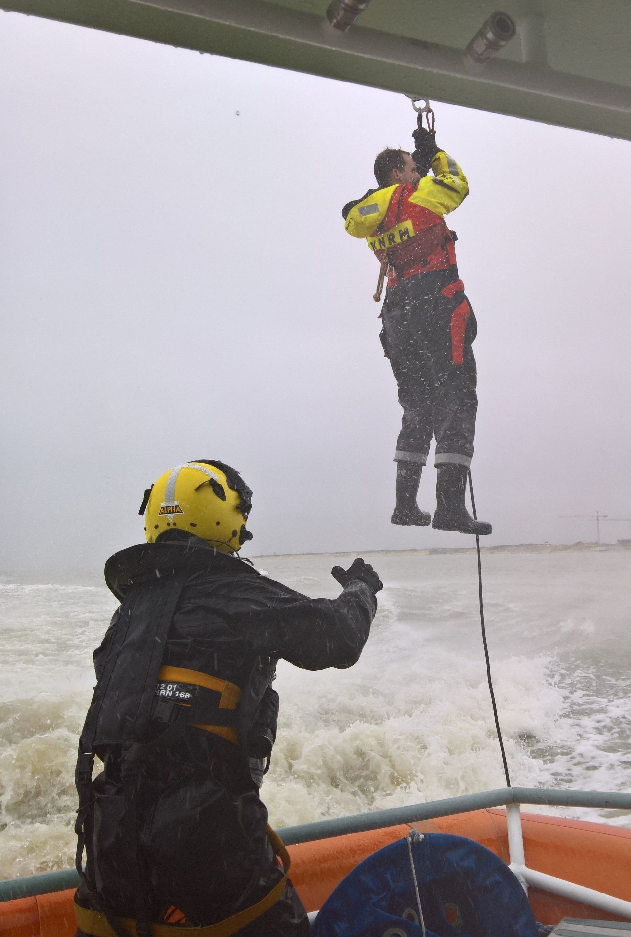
The true length of the suspended man seen at (424, 322), not its pixel size, is 1.9 meters.
The width across the suspended man seen at (424, 322) works out to 0.4 meters.
From the image, the width of the life vest seen at (411, 238) is estimated at 0.4 meters.
The width of the yellow jacket is 0.6 meters.
The estimated width of the grey waterproof trousers seen at (432, 366) is 0.4 meters.
